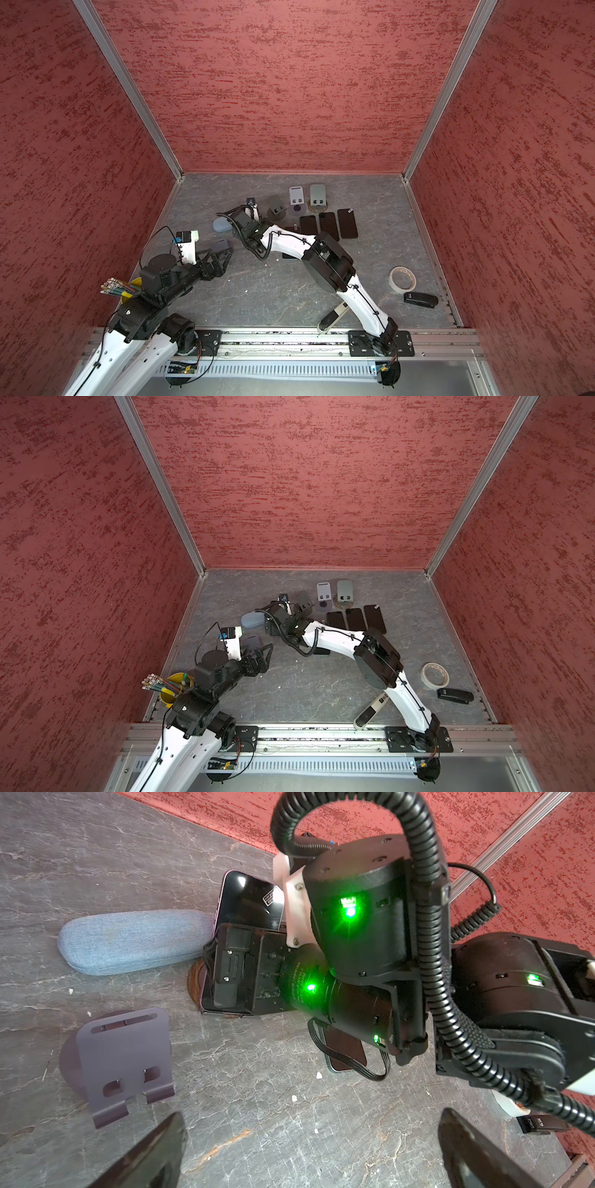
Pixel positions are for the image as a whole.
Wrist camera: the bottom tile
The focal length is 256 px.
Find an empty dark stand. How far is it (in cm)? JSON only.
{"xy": [125, 1064], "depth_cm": 20.7}
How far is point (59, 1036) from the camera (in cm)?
23.3
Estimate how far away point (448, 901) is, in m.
0.10
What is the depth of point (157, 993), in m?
0.30
